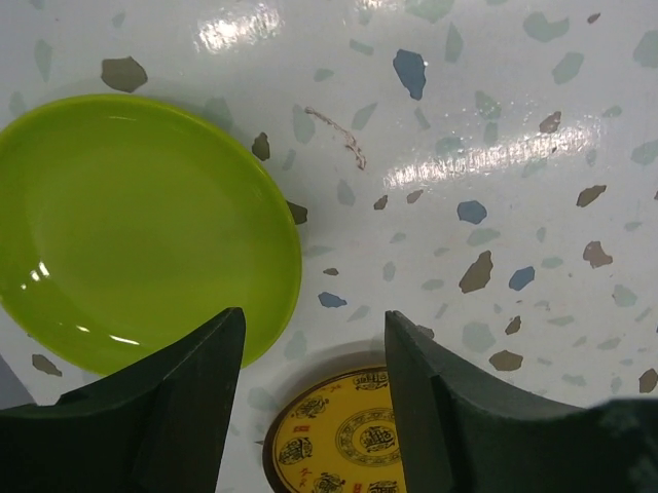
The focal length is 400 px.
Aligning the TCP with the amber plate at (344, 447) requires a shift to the right.
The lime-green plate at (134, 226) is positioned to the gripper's left.
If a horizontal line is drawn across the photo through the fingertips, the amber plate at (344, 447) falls below it.
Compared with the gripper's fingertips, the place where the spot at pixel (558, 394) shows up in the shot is lower.
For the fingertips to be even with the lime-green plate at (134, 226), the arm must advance 6 cm.
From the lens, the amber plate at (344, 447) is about 27 cm away.
